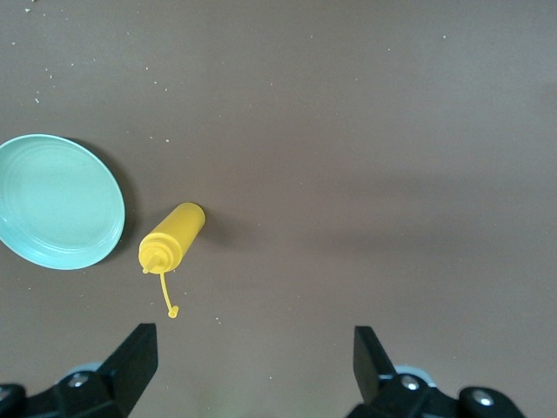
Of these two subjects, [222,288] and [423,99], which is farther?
[222,288]

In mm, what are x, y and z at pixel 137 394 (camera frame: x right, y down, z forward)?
(-56, 72, 132)

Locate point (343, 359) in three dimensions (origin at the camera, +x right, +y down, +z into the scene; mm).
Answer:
(109, 259, 583)

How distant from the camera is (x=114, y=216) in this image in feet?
1.614

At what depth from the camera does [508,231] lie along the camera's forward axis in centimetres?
51.6

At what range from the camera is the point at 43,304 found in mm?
545

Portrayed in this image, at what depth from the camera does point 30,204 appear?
490mm

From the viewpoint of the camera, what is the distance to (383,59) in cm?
44.2

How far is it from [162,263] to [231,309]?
22.4cm

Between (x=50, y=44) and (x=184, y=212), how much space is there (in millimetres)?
277

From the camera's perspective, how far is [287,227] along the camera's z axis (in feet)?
1.664

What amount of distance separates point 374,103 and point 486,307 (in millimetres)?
388

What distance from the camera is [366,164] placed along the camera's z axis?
48.2 cm

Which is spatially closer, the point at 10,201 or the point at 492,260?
the point at 10,201

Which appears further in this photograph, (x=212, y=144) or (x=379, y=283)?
(x=379, y=283)

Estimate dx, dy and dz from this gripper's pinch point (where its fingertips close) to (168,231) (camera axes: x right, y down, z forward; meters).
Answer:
(-0.117, -0.036, 0.219)

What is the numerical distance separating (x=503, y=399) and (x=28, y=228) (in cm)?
59.9

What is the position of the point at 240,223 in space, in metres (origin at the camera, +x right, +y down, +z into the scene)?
(-0.060, 0.019, 0.506)

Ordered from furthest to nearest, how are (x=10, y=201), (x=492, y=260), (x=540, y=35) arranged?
(x=492, y=260), (x=10, y=201), (x=540, y=35)

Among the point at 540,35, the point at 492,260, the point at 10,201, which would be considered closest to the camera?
the point at 540,35

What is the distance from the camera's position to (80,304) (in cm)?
54.6

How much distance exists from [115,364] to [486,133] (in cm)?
52.3

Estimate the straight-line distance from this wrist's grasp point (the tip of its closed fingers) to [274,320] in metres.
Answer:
0.412

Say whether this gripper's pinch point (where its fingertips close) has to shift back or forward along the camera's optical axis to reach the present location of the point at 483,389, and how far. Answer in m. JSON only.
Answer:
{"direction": "back", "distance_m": 0.066}

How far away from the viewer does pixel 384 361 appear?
11.7 centimetres

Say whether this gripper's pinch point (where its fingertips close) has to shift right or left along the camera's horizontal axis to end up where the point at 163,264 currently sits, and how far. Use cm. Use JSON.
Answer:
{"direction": "left", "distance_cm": 11.5}

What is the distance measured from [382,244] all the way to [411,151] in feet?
0.473
